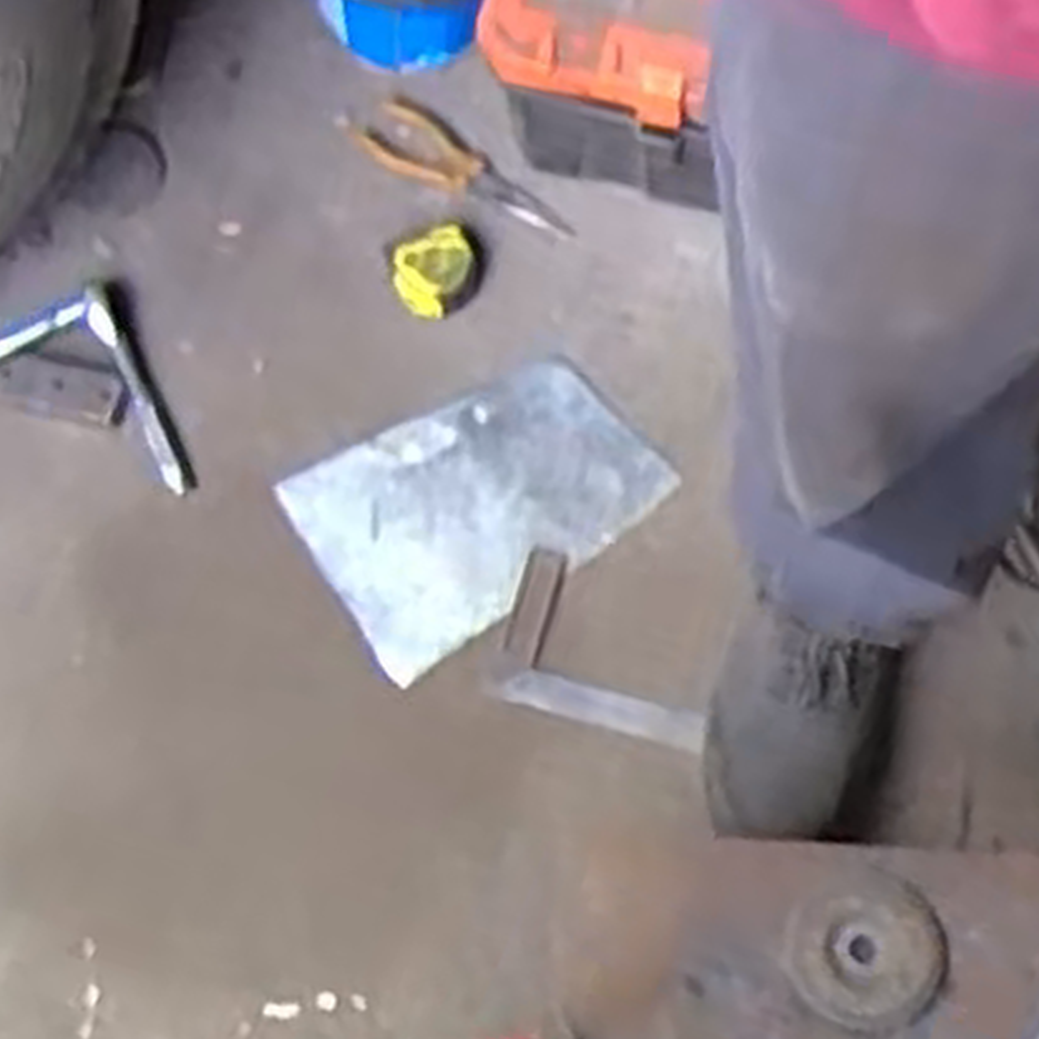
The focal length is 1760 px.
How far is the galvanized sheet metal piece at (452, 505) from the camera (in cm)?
135.1
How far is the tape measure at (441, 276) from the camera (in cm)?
139.7
